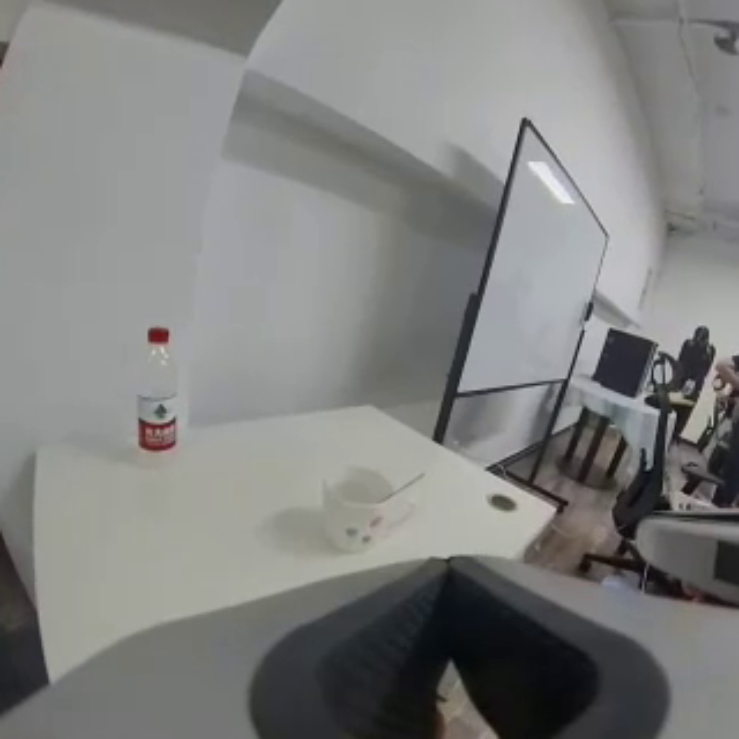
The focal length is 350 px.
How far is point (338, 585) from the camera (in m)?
0.088
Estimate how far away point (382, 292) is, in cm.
112.9
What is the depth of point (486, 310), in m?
1.054
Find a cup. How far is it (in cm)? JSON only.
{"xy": [363, 506], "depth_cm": 43.6}
